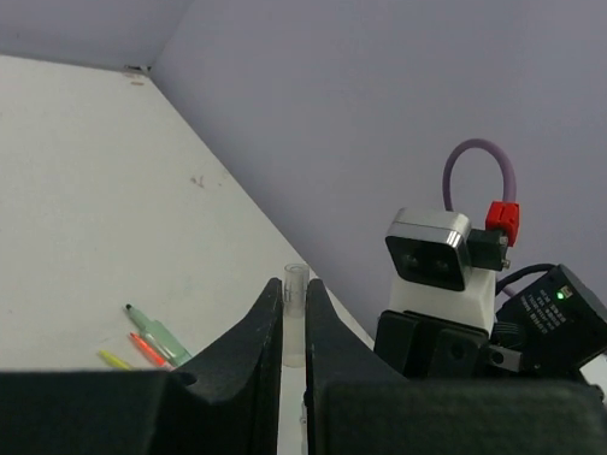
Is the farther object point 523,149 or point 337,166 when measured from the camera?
point 337,166

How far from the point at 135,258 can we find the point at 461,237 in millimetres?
416

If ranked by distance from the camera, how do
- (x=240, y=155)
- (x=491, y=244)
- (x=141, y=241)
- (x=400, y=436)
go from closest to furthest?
(x=400, y=436) < (x=491, y=244) < (x=141, y=241) < (x=240, y=155)

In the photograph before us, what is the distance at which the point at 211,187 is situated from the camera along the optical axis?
2.497ft

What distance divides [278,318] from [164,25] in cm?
86.9

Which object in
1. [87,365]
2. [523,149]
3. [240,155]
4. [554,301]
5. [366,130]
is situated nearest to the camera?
[554,301]

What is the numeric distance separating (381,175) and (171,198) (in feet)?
1.073

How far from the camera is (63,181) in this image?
0.555 meters

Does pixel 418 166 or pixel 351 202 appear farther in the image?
pixel 351 202

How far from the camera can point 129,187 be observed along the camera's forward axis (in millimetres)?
628

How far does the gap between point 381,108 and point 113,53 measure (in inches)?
18.83

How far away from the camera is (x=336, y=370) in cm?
8.1

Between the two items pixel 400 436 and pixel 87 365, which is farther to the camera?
pixel 87 365

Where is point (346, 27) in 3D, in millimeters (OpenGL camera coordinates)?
(68, 319, -749)

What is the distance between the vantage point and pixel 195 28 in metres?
0.873

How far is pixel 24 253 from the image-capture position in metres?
0.457

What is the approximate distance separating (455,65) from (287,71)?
0.919 feet

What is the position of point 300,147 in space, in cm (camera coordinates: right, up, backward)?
(-0.5, 13.8, -81.5)

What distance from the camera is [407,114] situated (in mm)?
726

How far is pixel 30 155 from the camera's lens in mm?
549

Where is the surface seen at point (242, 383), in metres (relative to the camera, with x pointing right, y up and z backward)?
(-0.010, -0.025, -0.074)

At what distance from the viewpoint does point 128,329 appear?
47.4cm

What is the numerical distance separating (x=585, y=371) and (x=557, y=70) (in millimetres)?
435
